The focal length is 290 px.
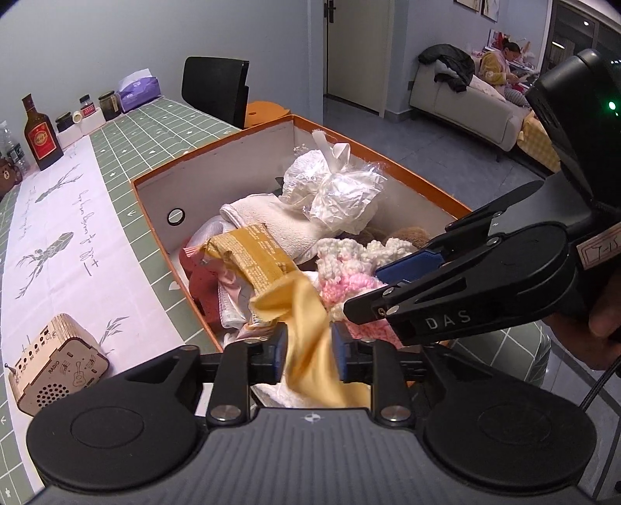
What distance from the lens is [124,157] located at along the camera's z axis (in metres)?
0.530

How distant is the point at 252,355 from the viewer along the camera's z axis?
0.098 meters

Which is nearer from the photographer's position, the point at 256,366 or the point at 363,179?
the point at 256,366

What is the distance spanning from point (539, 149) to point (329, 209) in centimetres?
254.5

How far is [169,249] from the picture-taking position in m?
0.330

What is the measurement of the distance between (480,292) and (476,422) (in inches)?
2.05

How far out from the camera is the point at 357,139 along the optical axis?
201.2cm

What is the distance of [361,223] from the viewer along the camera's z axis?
25.6cm

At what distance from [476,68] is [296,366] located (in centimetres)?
325.3

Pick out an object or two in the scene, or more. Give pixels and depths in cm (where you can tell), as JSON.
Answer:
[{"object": "distant sofa", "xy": [462, 108], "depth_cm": 188.6}, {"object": "yellow cloth", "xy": [306, 310]}, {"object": "small wooden radio", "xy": [58, 365]}]

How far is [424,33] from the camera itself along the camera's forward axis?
1742mm

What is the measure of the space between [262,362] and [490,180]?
2161mm

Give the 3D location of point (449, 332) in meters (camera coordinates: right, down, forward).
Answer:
(0.056, 0.030, 0.107)

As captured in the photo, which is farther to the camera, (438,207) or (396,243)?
(438,207)

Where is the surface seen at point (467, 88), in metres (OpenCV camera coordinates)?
(1.236, -1.352, 1.761)

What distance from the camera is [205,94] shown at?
0.692 m

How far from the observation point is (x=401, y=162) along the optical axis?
5.938ft

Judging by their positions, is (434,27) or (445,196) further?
(434,27)
